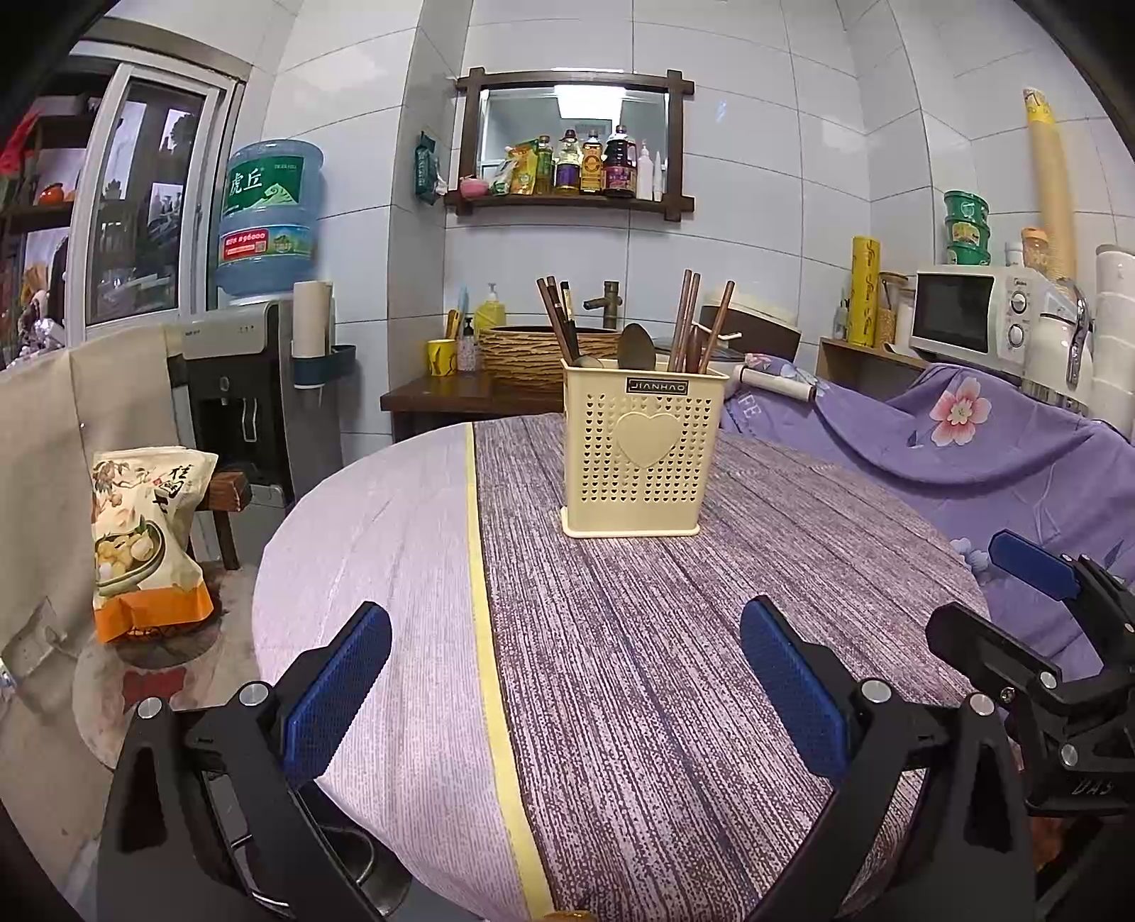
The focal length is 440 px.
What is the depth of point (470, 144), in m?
1.082
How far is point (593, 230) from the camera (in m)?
1.206
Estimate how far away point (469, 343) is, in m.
1.227
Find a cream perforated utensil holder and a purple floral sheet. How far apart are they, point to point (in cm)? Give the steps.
Cream perforated utensil holder: pixel (640, 433), depth ≈ 36.2 cm
Purple floral sheet: pixel (936, 446), depth ≈ 64.0 cm
Gap across the image ≈ 68.1 cm
Depth gap = 64.0 - 36.2 = 27.8 cm
Total distance = √(gap across the image² + depth gap²) = √(68.1² + 27.8²) = 73.6 cm
